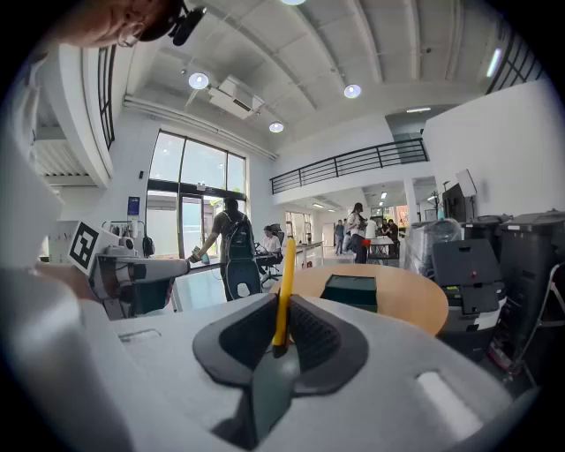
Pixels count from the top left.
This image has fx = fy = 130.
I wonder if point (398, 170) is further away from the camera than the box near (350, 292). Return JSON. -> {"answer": true}
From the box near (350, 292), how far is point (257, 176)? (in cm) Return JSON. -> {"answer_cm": 554.9}
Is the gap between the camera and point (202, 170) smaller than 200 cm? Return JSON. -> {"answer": false}
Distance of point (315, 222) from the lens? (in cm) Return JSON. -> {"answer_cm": 798.1}
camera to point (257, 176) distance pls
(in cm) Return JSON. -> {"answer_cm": 533.2}
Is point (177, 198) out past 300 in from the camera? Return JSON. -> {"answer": false}
